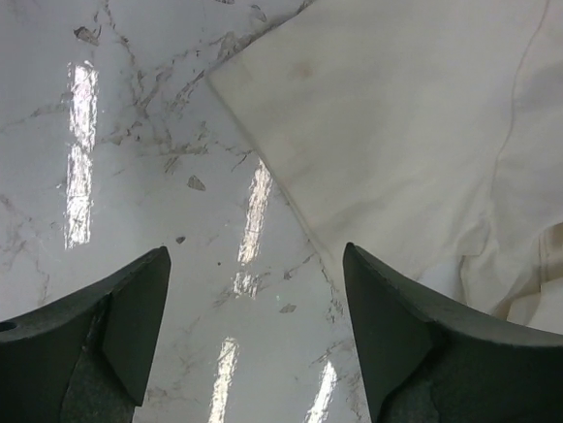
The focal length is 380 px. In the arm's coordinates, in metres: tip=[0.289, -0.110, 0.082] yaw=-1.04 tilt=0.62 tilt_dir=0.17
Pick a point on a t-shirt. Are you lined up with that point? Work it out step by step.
T-shirt: pixel (397, 119)
Going straight down, the gripper lands at: (225, 207)
Gap right in the picture ≈ 0.102 m
Gap up in the picture ≈ 0.046 m
Picture right, in the arm's axes = (cos(yaw), sin(yaw)) = (cos(-1.04), sin(-1.04)) = (0.506, -0.862)
Picture up, in the arm's axes = (-sin(yaw), cos(yaw)) = (0.862, 0.506)
Move = gap right × picture right + gap up × picture up = 0.102 × (0.506, -0.862) + 0.046 × (0.862, 0.506) = (0.091, -0.065) m
New position = tip + move = (0.289, -0.110) + (0.091, -0.065) = (0.380, -0.175) m
Length of the move = √(0.091² + (-0.065)²) = 0.112 m
Lined up (within 0.02 m)? 0.112 ≥ 0.02, so no
